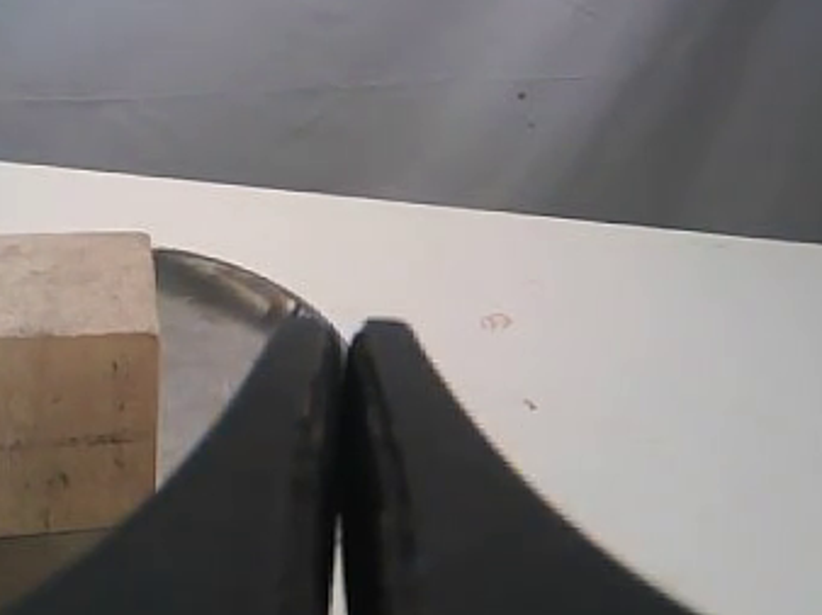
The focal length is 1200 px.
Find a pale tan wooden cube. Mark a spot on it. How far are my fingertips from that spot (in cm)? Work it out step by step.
Where the fingertips would meet: pixel (342, 469), depth ~ 12.0 cm
Pale tan wooden cube: pixel (40, 341), depth ~ 40.0 cm
Forward = object depth - fingertip depth = 40.0 - 12.0 = 28.0 cm
Right of the fingertips ~ -9.7 cm
Down from the fingertips ~ 3.6 cm
Straight-line distance = sqrt(forward**2 + right**2 + down**2) = sqrt(28.0**2 + (-9.7)**2 + 3.6**2) = 29.9 cm
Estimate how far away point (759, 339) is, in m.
0.592
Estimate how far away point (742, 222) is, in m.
1.285
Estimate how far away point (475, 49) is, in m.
1.234
